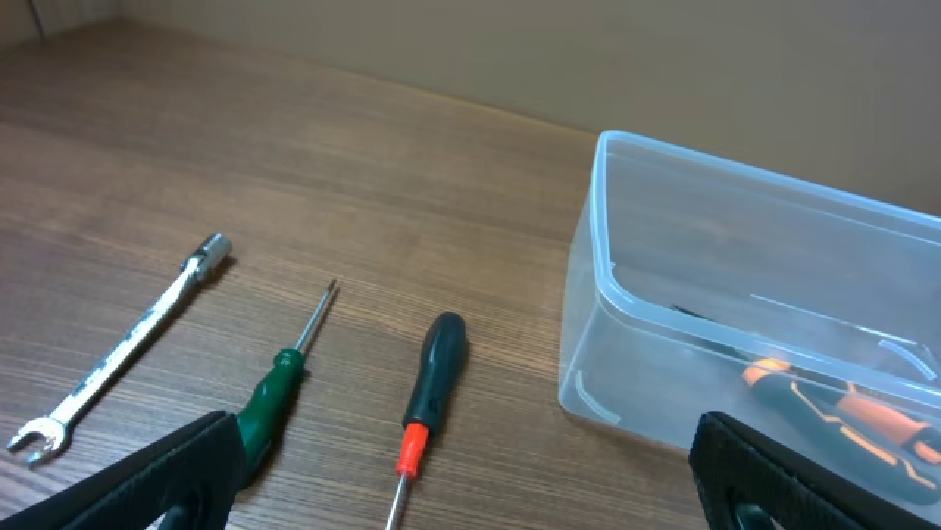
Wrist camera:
How far past the fingertips, in the pointing direction, is the green-handled screwdriver at x=262, y=417? Use a full sentence.
The axial distance from the jaws to the green-handled screwdriver at x=262, y=417 is 9.5cm.
how far is the slim steel wrench at x=50, y=427 away from the gripper tips
Use a full sentence.
From the fingertips, the distance to the slim steel wrench at x=50, y=427 comes to 21.6cm.
What left-right shift would put the TCP in line with the green-handled screwdriver at x=262, y=417? Use a full sentence.
Taken left-right from the claw, the green-handled screwdriver at x=262, y=417 is located 9.6cm left.
Does reaching the black-handled screwdriver at x=446, y=339 mean moving the hand left or right? Use a full sentence.
In the photo, the black-handled screwdriver at x=446, y=339 is found to the left of the gripper.
The black-handled screwdriver at x=446, y=339 — how far ahead of the fingertips along the approach axis? Use a full sentence.
Along the tool axis, the black-handled screwdriver at x=446, y=339 sits beyond the tool tip by 15.3cm.
